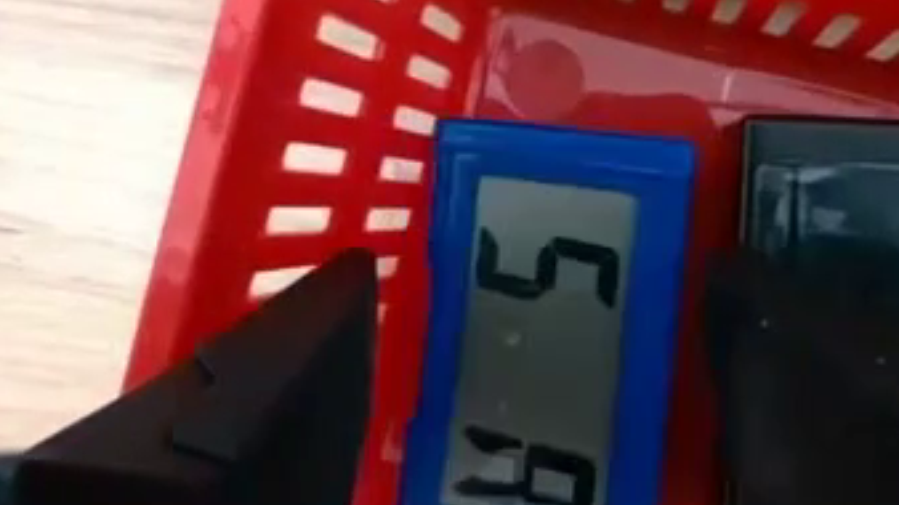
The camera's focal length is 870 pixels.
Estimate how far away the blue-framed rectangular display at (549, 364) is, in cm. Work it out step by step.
Actual span ≈ 3.0 cm
Opposite edges: (425, 350), (674, 379)
Span in the image = √((674 - 425)² + (379 - 350)²) = 251 px
Distance from the camera = focal length × actual span / span in the image = 870 × 3.0 / 251 = 10.4 cm
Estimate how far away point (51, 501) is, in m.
0.037
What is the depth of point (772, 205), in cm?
11.1
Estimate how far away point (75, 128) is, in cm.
15.0
